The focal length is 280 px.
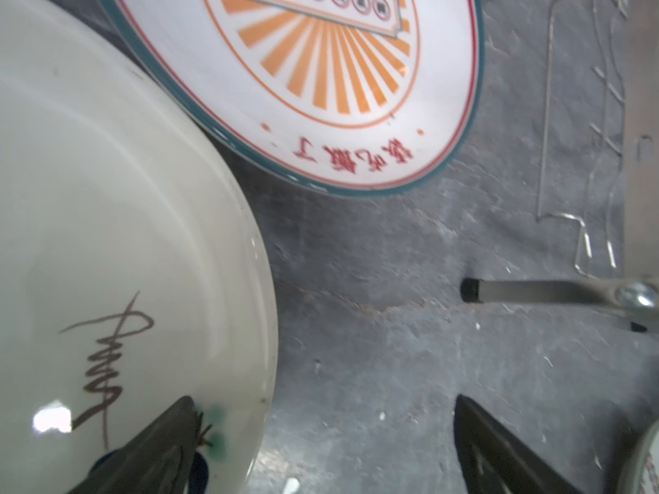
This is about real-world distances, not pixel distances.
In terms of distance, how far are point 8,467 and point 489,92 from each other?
30.5 centimetres

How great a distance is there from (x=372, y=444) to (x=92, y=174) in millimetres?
166

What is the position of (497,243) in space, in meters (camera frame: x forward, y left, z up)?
(0.208, -0.126, 0.002)

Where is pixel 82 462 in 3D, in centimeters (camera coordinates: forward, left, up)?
(8.6, 7.9, -6.4)

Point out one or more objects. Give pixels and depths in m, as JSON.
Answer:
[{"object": "cream plate", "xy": [61, 214], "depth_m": 0.085}]

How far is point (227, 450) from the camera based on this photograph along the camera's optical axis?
0.093 metres

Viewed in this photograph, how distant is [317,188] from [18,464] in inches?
4.84

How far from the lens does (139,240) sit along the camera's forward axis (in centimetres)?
9.4

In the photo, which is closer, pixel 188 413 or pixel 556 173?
pixel 188 413

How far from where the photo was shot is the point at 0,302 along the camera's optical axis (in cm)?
7.9

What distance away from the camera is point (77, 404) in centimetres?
8.5

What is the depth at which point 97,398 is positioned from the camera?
0.088 m

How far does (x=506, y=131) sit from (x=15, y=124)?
276mm

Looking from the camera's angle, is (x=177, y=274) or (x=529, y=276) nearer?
(x=177, y=274)

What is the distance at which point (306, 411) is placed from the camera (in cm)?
13.0

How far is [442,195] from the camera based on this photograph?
182 millimetres

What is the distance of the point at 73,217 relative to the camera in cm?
8.6

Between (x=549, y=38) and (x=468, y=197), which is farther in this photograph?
(x=549, y=38)
